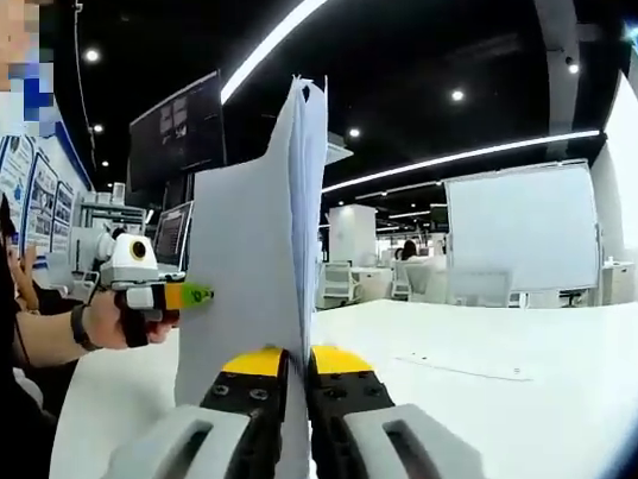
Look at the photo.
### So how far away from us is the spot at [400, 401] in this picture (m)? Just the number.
0.289

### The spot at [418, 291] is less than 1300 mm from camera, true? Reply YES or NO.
NO.

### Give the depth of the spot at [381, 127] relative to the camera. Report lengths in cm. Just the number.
337.6

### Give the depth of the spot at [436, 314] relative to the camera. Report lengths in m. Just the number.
0.800

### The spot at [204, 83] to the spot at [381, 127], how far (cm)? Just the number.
320.7

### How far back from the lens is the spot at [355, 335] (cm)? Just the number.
62.2

